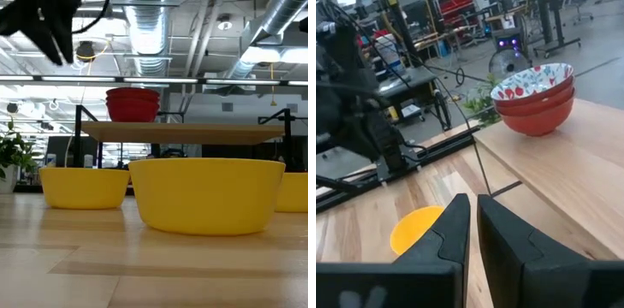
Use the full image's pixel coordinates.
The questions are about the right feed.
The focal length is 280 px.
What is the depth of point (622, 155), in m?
0.323
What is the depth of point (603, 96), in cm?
282.6
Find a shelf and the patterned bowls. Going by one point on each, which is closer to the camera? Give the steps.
Shelf: at (616, 184), depth ≈ 28.6 cm
Patterned bowls: at (537, 98), depth ≈ 36.5 cm
Comparison: 28.6 < 36.5
Closer to the camera: shelf
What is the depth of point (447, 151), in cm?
80.9
